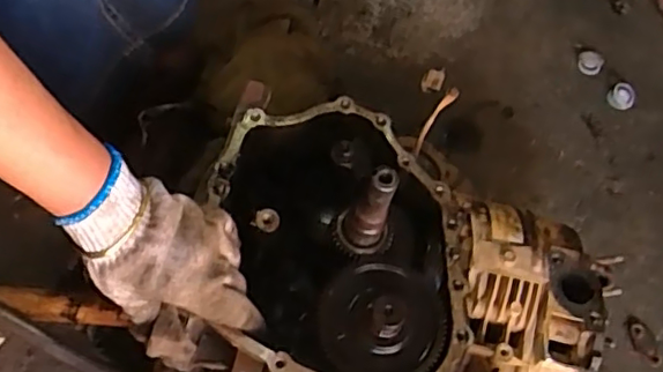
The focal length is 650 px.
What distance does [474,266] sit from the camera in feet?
1.662

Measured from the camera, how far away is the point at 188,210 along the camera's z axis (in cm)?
45.9

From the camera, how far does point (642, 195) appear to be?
2.380ft

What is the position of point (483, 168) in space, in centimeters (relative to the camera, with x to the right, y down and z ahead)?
(17.3, -2.0, 73.8)

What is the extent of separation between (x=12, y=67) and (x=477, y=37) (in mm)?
617

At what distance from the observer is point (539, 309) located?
501mm

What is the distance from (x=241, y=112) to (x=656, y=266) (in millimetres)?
463

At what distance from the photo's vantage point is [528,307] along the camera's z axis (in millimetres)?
501

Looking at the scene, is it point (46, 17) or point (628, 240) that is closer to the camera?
point (46, 17)

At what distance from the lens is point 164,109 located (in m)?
0.652

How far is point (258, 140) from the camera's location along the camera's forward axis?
1.829 feet

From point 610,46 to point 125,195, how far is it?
652mm

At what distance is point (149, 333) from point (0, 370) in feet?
0.829

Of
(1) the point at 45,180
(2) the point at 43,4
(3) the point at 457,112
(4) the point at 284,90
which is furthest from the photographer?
(3) the point at 457,112

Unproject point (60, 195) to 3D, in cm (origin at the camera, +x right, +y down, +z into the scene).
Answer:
(-15.7, 0.6, 37.6)

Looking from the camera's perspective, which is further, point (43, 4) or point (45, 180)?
point (43, 4)

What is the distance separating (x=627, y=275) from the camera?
0.678 metres

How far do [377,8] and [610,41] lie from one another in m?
0.296

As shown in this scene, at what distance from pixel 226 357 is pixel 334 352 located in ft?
0.391

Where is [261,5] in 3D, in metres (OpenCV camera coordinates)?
(-0.088, -0.227, 0.818)

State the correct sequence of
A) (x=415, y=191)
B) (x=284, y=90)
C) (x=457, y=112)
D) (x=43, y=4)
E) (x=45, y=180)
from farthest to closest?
(x=457, y=112) > (x=284, y=90) > (x=415, y=191) > (x=43, y=4) > (x=45, y=180)

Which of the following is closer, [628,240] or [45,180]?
[45,180]

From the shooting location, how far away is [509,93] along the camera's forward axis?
782 millimetres
